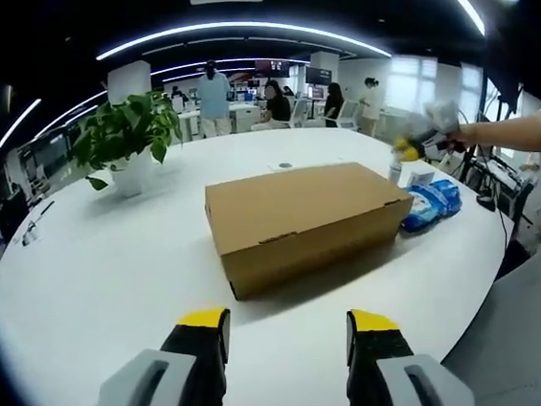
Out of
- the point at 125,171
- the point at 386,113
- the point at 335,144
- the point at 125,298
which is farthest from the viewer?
the point at 386,113

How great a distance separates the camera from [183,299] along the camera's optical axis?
0.23 metres

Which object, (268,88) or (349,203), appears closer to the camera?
(349,203)

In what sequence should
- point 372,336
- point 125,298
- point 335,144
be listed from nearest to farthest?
1. point 372,336
2. point 125,298
3. point 335,144

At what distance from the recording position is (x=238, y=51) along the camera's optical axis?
4.70 meters

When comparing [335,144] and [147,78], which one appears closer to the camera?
[335,144]

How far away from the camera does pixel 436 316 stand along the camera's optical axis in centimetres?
17.1

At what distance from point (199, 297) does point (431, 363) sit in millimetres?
260

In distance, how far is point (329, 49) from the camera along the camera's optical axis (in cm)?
431.0

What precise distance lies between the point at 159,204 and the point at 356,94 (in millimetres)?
5897

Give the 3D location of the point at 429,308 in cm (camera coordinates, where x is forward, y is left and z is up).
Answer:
(18.4, -21.6, -14.3)

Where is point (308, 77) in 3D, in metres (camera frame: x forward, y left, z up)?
(3.048, -0.621, 2.261)

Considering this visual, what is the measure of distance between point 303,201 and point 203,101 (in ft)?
9.06

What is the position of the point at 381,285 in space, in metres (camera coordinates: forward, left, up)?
(0.234, -0.154, -0.115)

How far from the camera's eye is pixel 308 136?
0.97m

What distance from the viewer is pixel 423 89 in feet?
9.94

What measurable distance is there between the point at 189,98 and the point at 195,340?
6170 millimetres

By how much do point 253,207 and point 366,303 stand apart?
0.19 metres

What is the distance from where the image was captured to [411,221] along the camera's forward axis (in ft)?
1.03

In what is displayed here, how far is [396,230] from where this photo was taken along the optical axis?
29.6 centimetres

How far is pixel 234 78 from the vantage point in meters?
5.39

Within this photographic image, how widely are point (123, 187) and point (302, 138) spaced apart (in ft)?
2.58

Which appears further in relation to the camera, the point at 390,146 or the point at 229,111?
the point at 229,111
